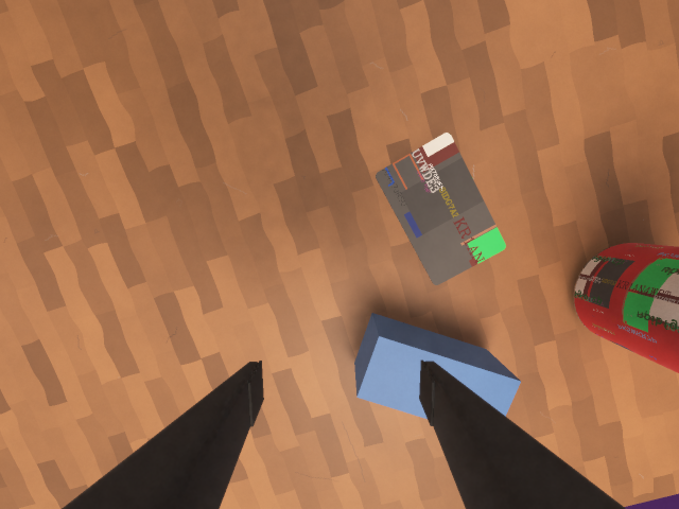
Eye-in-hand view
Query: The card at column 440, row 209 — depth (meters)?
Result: 0.186
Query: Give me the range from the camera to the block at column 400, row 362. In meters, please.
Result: 0.160
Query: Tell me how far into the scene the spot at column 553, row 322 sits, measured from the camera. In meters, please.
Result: 0.195
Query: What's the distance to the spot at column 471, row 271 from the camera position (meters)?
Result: 0.192
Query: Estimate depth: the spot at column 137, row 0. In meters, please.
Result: 0.173
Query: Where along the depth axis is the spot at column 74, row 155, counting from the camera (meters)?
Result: 0.186
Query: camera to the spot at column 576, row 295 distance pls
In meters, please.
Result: 0.186
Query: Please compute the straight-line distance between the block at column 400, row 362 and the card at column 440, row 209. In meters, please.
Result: 0.099
